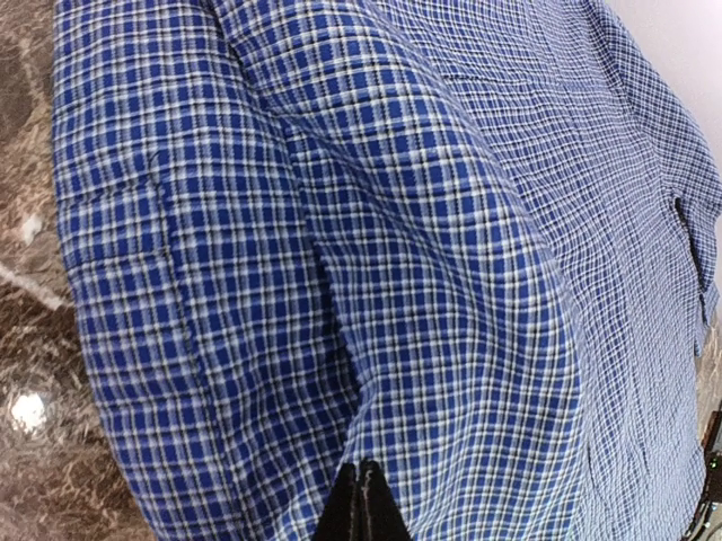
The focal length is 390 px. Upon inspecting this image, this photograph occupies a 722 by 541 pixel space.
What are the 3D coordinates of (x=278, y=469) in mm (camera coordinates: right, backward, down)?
(-21, -99, 56)

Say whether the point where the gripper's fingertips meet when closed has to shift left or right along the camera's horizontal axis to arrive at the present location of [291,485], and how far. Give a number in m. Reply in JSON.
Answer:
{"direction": "left", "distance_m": 0.019}

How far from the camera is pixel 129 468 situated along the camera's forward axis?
84 mm

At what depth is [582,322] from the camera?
19.0 cm

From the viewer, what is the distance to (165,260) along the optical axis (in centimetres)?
9.1

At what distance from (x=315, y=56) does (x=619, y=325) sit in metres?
0.237

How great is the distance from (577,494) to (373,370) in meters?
0.110

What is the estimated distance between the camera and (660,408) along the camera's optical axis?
0.759 feet

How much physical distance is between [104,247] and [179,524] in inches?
3.06

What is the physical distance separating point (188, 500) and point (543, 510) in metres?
0.127

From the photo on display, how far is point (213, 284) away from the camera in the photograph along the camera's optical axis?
0.097m

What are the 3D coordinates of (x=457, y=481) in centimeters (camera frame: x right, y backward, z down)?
(3.5, -11.3, 7.0)

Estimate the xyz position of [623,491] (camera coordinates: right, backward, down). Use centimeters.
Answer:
(19.2, -19.5, 15.5)

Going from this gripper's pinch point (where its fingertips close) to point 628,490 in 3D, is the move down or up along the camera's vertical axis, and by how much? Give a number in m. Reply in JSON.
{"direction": "down", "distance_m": 0.104}

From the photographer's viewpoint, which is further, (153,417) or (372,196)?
(372,196)

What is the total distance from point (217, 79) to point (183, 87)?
10mm

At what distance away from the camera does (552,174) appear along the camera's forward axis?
0.637ft

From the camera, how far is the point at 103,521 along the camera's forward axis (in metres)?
0.087

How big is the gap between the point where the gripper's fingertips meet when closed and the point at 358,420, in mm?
17

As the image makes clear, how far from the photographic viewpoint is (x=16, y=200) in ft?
0.291

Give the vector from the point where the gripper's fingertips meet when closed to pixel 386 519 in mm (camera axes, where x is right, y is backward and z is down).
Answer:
(4, 28, -6)

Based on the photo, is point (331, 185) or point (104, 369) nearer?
point (104, 369)

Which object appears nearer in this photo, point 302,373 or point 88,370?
point 88,370

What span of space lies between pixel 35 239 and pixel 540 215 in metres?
0.215

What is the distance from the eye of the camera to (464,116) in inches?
4.11
